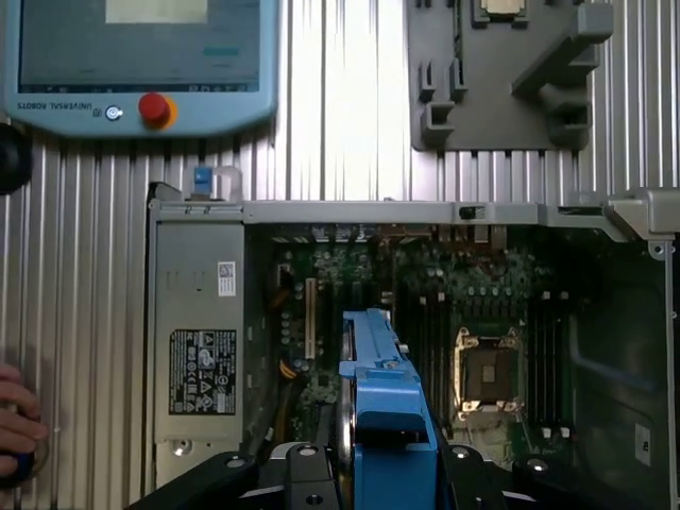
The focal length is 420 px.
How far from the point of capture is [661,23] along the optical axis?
1.633ft

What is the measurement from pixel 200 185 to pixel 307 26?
283 mm

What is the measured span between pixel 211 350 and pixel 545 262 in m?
0.366

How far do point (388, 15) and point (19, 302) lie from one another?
0.549 meters

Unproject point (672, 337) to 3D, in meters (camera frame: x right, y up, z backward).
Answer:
(0.254, -0.059, -0.315)

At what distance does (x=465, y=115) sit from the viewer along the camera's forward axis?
483mm

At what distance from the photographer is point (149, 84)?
450 mm

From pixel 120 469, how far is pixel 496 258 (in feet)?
1.621

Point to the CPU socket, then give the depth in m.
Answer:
(487,373), 0.463 m

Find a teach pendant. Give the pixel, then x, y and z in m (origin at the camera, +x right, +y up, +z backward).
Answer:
(138, 63), at (-0.219, 0.215, -0.452)

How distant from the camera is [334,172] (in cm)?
48.2

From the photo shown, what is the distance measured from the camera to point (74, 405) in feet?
1.579

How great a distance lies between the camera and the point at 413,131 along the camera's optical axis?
1.582 feet

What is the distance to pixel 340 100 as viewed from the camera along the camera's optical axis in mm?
485

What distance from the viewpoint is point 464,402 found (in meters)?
0.458

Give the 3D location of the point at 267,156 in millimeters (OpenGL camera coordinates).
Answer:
(-83, 119, -482)

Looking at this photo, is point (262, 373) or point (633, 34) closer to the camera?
point (262, 373)

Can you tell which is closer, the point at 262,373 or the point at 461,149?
the point at 262,373

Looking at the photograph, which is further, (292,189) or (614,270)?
(292,189)
